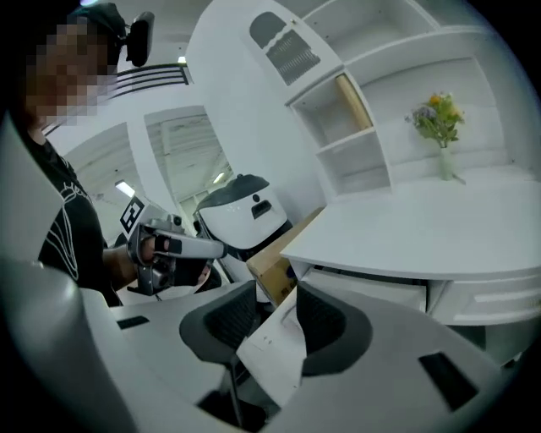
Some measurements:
Prompt: Is the point at x=298, y=211 more remote from the camera than the point at x=181, y=251?
Response: Yes

Prompt: Is the point at x=242, y=298 more in the foreground than the point at x=266, y=183?
Response: Yes

Prompt: Measure the straight-line distance from the point at x=305, y=253 to the point at x=215, y=207. Answer in mm. No need to be exact.
Response: 625

Prompt: What's the length of the vector from the point at x=242, y=298 to the point at x=272, y=172, in mm? No need to be exact.
Response: 1114

Prompt: What's the camera depth reading for the point at x=305, y=253, in mm? No need to be exact.
Response: 334

Prompt: How much extra distance from the camera does the point at x=272, y=172 have compared with the point at x=215, y=207, in mm? No need to be exact.
Response: 349

Prompt: how far apart the point at x=266, y=183 and the point at x=298, y=211
Answer in mm. No need to be exact.
Response: 375

